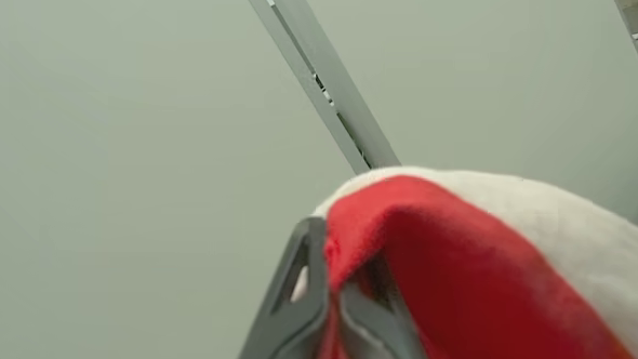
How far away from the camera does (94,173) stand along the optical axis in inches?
20.54

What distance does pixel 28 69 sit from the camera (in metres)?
0.502

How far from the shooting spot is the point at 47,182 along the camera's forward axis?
1.618 ft

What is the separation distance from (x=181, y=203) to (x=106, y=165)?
0.286ft

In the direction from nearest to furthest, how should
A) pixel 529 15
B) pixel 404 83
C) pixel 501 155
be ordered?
pixel 404 83 < pixel 501 155 < pixel 529 15

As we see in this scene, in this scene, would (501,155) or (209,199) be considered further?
(501,155)

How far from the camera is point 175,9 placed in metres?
0.612

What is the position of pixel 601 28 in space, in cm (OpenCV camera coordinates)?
(69.4, -37.0, 129.4)

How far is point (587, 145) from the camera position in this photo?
113.9 centimetres

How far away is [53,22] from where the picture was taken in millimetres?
524

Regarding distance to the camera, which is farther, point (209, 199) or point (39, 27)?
point (209, 199)

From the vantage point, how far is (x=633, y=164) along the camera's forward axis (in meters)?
1.250

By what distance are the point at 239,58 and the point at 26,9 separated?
237mm

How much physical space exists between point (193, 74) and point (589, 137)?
916mm

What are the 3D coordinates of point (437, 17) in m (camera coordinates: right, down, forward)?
(0.204, -0.277, 0.911)

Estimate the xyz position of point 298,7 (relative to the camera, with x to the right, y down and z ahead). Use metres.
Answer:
(-0.026, -0.235, 0.723)

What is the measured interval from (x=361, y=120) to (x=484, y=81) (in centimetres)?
32.2

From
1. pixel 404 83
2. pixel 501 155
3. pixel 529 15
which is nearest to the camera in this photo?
pixel 404 83

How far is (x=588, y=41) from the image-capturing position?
1.238 meters

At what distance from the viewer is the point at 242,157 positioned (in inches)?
24.93

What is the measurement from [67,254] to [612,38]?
4.426 ft

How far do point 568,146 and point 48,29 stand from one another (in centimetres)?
97.4

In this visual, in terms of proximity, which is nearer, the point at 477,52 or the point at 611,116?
the point at 477,52
